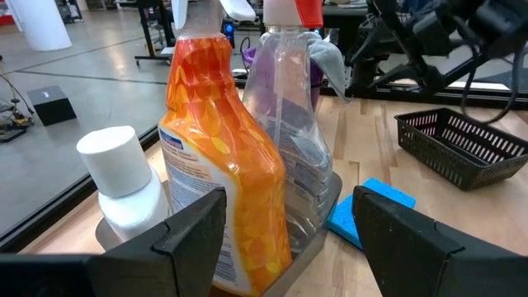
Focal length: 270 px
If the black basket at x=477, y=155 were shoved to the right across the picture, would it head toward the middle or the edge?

the edge

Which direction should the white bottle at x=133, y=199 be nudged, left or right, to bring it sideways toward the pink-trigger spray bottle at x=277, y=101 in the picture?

right

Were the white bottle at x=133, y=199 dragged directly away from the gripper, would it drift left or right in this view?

left

